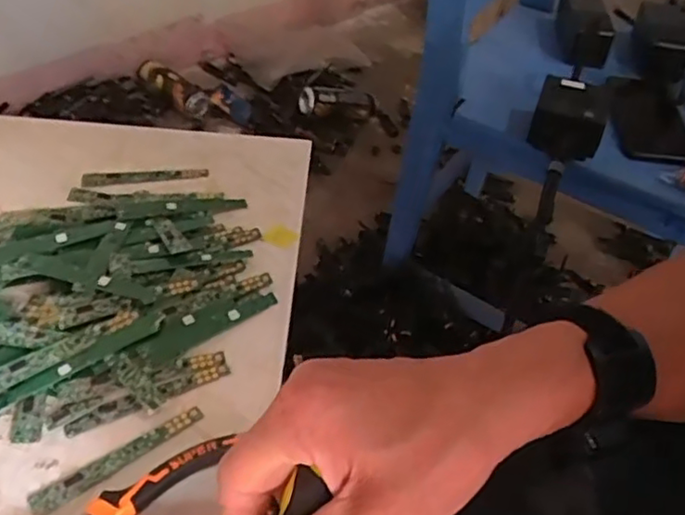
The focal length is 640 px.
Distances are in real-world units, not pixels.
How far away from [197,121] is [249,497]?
1.07 metres

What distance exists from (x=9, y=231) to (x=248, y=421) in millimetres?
241

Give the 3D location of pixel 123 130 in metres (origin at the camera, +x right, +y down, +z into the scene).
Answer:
(-0.191, -0.111, 0.578)

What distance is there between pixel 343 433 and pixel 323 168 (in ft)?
3.18

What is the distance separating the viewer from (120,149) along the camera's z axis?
0.56 m

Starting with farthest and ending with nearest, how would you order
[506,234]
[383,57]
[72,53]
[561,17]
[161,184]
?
1. [383,57]
2. [72,53]
3. [506,234]
4. [561,17]
5. [161,184]

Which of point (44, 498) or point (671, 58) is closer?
point (44, 498)

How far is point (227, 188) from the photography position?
0.55 metres

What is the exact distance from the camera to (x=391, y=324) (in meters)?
0.83

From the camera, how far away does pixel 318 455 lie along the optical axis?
0.759 ft

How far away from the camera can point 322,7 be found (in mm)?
1327

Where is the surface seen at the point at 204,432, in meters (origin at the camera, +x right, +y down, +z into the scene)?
(-0.083, 0.106, 0.391)

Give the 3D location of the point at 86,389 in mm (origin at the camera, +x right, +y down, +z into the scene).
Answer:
(-155, 80, 402)

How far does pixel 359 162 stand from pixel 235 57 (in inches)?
14.04

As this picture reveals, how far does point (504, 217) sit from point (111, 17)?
30.71 inches

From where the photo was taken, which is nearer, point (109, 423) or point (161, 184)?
point (109, 423)

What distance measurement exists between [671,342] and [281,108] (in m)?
1.03

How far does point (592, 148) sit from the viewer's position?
606mm

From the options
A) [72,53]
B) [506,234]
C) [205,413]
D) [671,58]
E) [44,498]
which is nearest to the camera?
[44,498]

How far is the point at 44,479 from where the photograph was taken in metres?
0.37

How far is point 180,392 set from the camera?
40.8 centimetres

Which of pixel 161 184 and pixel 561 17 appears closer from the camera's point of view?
pixel 161 184

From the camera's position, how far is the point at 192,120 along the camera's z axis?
1230mm
